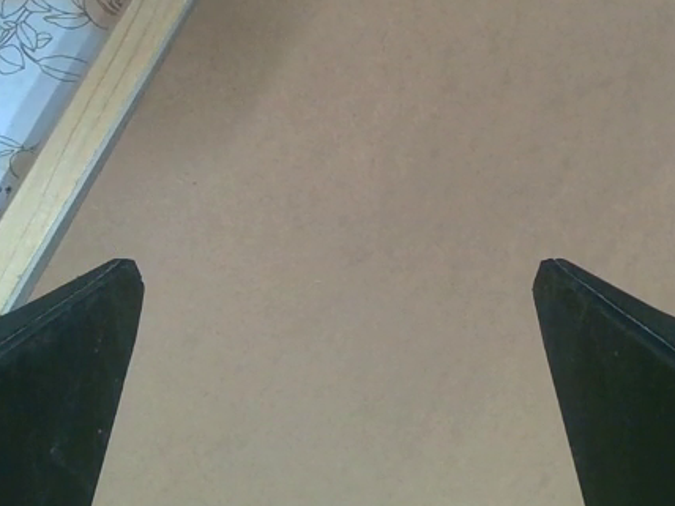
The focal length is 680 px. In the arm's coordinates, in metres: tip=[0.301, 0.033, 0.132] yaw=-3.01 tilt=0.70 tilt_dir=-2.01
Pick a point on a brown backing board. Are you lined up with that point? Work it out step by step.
Brown backing board: pixel (508, 70)
Going straight down, the gripper lands at: (217, 149)
Gap right in the image ≈ 0.125 m
Gap up in the image ≈ 0.023 m
Image right, in the arm's axes = (cos(yaw), sin(yaw)) = (cos(-3.01), sin(-3.01)) = (-0.991, -0.131)
Image up, in the arm's axes = (-sin(yaw), cos(yaw)) = (0.131, -0.991)
Move = gap right × image right + gap up × image up = 0.125 × (-0.991, -0.131) + 0.023 × (0.131, -0.991) = (-0.121, -0.039) m
Target = tip + move = (0.301, 0.033) + (-0.121, -0.039) = (0.180, -0.006) m
Length of the move = √((-0.121)² + (-0.039)²) = 0.127 m
Lined up (within 0.02 m)? 0.127 ≥ 0.02, so no
